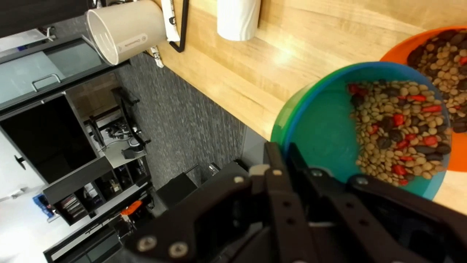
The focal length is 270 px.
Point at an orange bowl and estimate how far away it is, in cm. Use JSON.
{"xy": [396, 56], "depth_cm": 22.5}
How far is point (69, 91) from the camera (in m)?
3.221
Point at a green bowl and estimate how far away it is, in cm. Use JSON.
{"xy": [313, 124], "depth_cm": 19.7}
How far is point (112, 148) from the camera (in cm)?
405.6
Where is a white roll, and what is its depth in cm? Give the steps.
Location: (237, 12)
Endpoints: (217, 20), (258, 20)
Size in pixels = 258 − 217 = 41 px
Actual size ≈ 5.1 cm
Distance = focal length × actual size / size in pixels = 270 × 5.1 / 41 = 33.6 cm
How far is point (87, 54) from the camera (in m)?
3.159
